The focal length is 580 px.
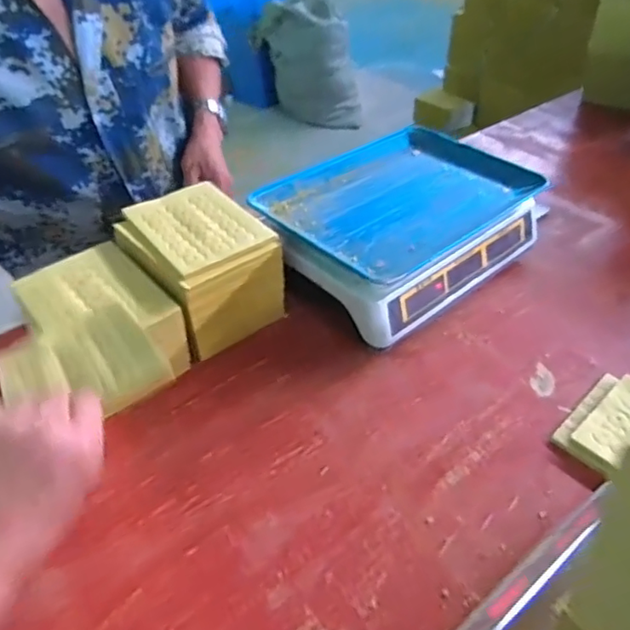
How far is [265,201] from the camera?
71.3 centimetres

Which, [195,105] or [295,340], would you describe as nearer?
[295,340]

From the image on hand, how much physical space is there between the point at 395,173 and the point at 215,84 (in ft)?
1.09

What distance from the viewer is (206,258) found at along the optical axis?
60.5 cm

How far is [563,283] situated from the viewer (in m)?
0.75

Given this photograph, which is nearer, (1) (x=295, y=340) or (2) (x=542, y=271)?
(1) (x=295, y=340)

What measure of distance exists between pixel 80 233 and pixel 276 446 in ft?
1.52

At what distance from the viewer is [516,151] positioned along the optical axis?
1.04m

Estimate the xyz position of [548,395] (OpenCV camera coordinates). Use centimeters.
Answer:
(24.6, 8.4, 60.5)

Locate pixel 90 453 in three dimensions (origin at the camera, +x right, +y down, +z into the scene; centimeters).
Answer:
(-13.8, 8.5, 36.1)

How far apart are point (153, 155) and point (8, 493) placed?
1.884 ft

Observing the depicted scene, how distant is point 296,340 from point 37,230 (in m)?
0.43

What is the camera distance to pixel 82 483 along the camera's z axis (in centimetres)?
35.0

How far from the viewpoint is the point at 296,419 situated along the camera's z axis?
0.58 metres

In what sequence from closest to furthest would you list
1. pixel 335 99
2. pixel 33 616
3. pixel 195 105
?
pixel 33 616 → pixel 195 105 → pixel 335 99

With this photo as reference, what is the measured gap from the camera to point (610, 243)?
2.599 feet

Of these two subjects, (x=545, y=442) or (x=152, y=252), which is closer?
(x=545, y=442)

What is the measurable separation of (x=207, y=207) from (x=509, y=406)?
1.332ft

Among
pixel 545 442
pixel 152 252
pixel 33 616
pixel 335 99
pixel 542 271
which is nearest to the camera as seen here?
pixel 33 616

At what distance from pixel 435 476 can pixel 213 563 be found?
210 millimetres

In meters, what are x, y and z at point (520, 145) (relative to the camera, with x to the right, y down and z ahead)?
(0.375, -0.310, 1.032)

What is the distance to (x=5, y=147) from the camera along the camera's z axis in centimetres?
68.8

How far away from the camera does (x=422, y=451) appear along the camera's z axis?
560 mm
